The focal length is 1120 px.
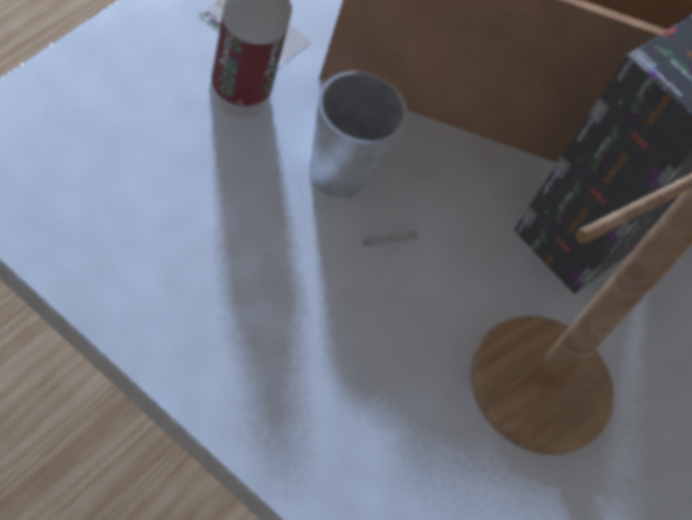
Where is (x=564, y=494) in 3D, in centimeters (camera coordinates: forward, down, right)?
(80.5, 16.6, 15.5)

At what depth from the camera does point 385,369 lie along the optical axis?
2.702ft

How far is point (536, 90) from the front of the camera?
2.935 ft

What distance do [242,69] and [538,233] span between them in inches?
10.45

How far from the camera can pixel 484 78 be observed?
0.90 meters

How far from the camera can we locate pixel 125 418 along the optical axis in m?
1.62

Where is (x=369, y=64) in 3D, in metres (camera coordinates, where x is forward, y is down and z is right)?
(0.919, -0.161, 0.019)

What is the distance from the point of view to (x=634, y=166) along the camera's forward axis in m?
0.77

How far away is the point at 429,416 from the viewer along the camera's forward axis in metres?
0.81

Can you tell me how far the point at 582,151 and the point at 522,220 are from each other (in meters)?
0.11

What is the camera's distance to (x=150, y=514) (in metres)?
1.56

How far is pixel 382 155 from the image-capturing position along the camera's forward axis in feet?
2.77

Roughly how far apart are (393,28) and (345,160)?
0.400 ft
